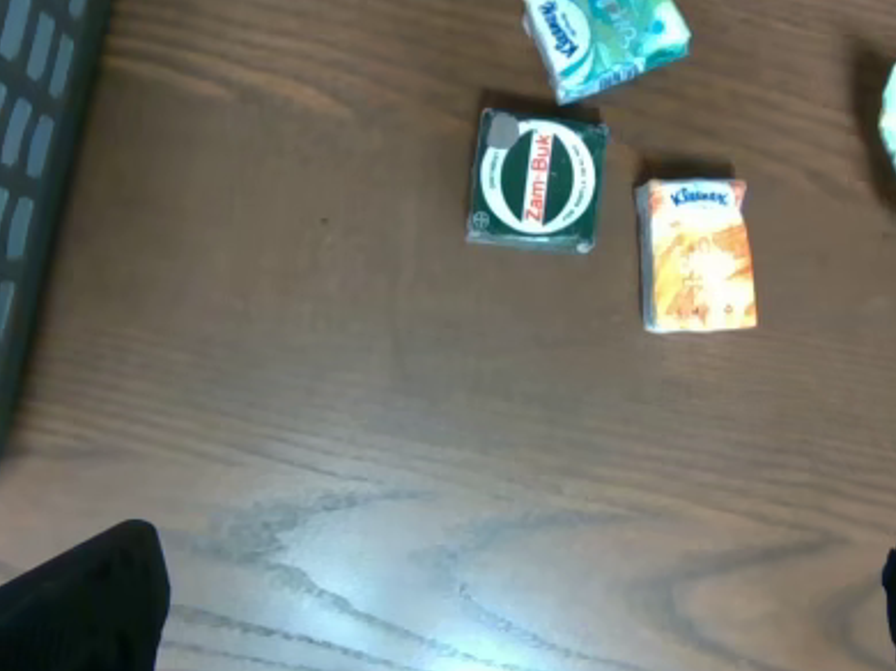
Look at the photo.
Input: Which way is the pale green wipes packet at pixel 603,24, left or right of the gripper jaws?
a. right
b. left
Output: a
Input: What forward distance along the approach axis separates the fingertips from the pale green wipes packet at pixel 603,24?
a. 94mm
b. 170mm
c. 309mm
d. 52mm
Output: c
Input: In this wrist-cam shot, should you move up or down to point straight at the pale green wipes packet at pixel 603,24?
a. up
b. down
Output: a
